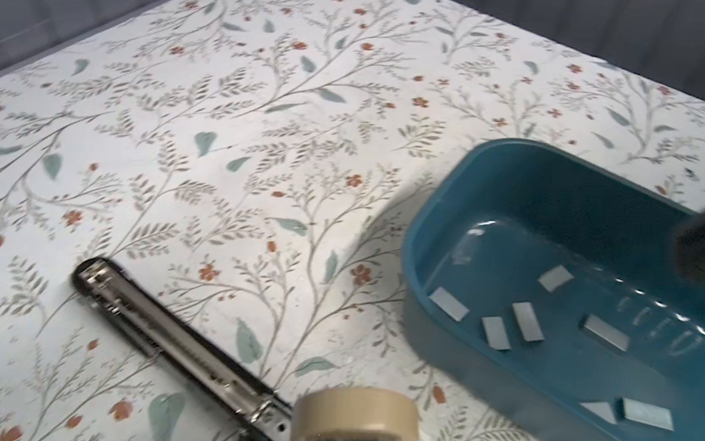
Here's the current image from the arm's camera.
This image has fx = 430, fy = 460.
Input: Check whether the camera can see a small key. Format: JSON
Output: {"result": false}
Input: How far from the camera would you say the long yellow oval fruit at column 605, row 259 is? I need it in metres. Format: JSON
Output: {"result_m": null}
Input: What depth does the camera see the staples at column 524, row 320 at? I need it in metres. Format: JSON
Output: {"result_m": 0.277}
